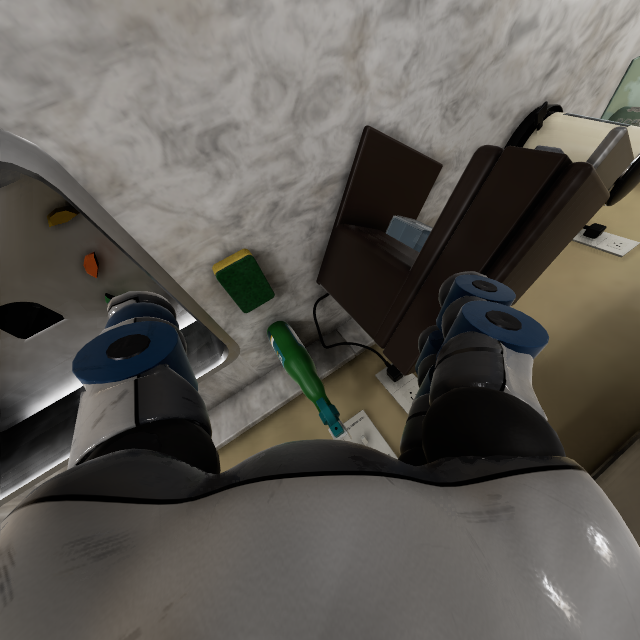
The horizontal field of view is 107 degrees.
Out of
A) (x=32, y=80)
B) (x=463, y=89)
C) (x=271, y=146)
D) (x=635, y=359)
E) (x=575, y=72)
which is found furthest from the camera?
(x=575, y=72)

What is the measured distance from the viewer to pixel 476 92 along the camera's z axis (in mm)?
411

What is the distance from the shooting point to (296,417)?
1.774ft

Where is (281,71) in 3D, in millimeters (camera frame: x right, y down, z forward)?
(-44, -286, 268)

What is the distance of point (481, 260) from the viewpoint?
0.240 m

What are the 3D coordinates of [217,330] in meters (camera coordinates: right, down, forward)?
(-0.195, 0.020, 0.445)

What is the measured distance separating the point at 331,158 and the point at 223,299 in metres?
0.287

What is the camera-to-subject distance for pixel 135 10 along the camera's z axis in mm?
199

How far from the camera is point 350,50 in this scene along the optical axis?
28.8 cm

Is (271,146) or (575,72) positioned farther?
(575,72)

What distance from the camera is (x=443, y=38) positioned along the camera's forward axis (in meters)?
0.331

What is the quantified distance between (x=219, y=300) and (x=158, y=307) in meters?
0.336

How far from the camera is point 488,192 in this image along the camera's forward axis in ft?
0.753

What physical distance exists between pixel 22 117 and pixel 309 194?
0.975 feet

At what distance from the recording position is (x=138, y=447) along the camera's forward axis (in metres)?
0.048

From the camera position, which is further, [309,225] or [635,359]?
[635,359]

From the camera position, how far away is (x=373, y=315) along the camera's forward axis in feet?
1.210

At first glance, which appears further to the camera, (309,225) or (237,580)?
(309,225)

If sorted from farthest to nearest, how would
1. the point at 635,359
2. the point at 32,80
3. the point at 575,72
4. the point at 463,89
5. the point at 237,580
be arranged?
the point at 575,72, the point at 635,359, the point at 463,89, the point at 32,80, the point at 237,580

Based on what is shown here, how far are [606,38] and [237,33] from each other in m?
0.779

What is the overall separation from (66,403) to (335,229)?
0.707 meters

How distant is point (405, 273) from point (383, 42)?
0.295 m

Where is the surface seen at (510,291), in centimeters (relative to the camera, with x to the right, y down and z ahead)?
(7.2, -1.1, 8.9)
